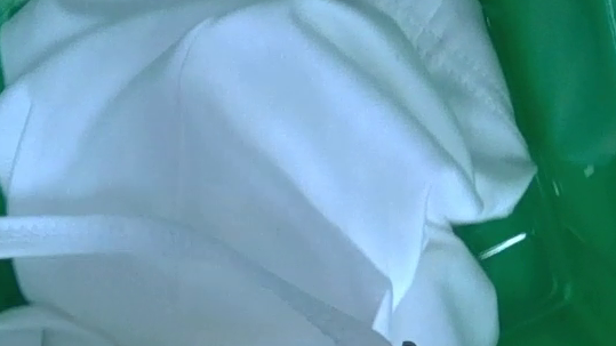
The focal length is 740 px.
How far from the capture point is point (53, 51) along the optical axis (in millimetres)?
160

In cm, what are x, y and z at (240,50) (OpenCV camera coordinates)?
(-1.2, -2.3, 14.7)

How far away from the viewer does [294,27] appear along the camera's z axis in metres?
0.148

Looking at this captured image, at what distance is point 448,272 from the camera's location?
0.187m

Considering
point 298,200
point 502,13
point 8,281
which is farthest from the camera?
point 8,281

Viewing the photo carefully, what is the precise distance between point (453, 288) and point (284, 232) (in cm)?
5.7

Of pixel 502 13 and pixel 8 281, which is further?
pixel 8 281

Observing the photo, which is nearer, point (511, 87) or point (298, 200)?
point (298, 200)

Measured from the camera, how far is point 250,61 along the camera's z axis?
14.8 cm

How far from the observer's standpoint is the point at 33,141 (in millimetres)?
160

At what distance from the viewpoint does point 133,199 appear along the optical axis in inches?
6.28

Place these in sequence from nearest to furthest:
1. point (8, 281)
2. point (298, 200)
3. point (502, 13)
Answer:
point (298, 200)
point (502, 13)
point (8, 281)

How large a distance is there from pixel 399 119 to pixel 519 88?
4.9 cm

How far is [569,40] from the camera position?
15.1 centimetres

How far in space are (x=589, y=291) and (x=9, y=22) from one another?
162 mm

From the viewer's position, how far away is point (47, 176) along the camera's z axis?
0.162 meters

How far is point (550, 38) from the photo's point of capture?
0.159 m

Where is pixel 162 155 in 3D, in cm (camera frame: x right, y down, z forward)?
(-2.9, -0.3, 15.5)

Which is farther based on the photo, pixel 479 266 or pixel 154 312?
pixel 479 266

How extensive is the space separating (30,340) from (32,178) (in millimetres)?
37

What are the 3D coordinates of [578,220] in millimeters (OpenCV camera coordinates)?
(72, 12, 190)

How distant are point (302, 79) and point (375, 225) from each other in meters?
0.035

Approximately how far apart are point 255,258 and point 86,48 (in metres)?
0.053
